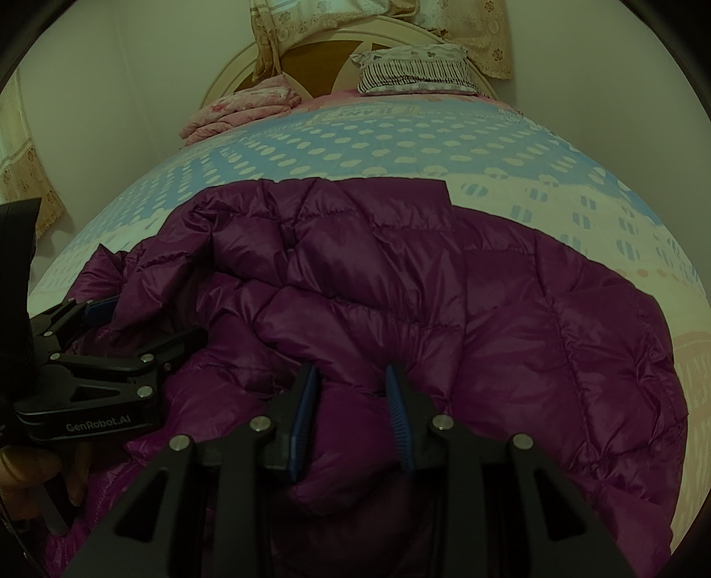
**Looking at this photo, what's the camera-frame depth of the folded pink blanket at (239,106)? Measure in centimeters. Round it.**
93 cm

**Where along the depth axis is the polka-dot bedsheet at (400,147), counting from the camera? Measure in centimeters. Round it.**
36 cm

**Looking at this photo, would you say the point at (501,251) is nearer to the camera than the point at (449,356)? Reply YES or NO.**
NO

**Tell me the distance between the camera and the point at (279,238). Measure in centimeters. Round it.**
16 cm

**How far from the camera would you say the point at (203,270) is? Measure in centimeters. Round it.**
15 cm

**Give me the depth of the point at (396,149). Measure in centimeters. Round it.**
35 cm

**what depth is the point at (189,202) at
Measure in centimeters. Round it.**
17 cm

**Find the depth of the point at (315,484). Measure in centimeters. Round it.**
7 cm

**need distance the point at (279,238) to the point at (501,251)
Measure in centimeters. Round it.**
14 cm

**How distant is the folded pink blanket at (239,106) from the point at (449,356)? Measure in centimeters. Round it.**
135 cm

